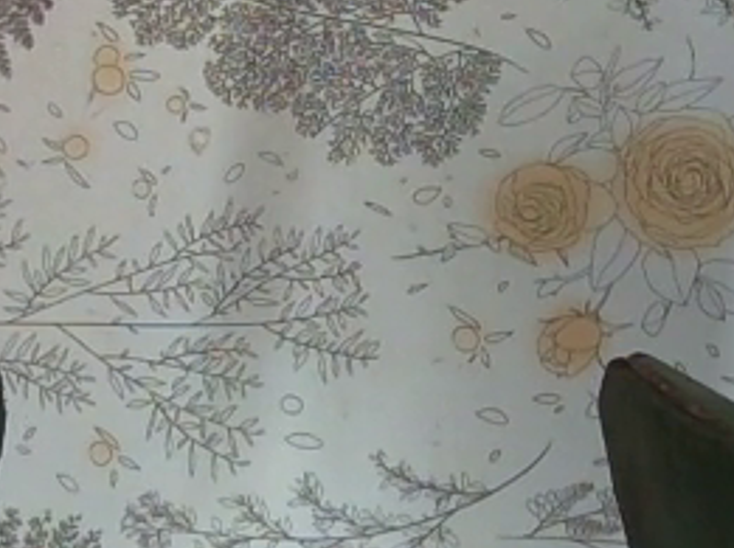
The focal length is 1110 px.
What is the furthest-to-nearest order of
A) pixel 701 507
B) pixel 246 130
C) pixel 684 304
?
pixel 246 130, pixel 684 304, pixel 701 507

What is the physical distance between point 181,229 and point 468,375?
9.8 cm

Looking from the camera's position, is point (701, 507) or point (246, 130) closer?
point (701, 507)

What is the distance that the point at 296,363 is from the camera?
13.00 inches

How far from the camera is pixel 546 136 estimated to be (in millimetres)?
324

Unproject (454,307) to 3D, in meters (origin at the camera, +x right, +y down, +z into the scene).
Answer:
(0.025, 0.010, 0.325)

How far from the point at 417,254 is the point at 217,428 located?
0.080 meters

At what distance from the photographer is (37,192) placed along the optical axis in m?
0.347

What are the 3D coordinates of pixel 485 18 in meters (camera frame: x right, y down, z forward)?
(0.035, -0.077, 0.330)

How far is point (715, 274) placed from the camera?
315 mm

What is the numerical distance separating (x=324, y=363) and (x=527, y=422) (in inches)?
2.41

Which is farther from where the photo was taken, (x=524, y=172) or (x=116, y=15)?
(x=116, y=15)

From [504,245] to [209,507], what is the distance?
0.117 m

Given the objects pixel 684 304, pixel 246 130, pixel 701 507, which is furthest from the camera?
pixel 246 130

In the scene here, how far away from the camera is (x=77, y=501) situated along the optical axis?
0.337m

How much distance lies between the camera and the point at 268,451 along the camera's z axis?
0.330 metres

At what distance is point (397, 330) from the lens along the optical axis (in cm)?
32.7

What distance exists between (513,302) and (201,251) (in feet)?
0.313

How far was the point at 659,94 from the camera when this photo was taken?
1.052 ft

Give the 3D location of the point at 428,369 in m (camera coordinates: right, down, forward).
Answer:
(0.018, 0.028, 0.324)

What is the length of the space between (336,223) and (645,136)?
9.3 centimetres

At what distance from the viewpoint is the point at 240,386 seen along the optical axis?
0.332m

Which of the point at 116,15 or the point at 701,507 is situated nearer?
the point at 701,507
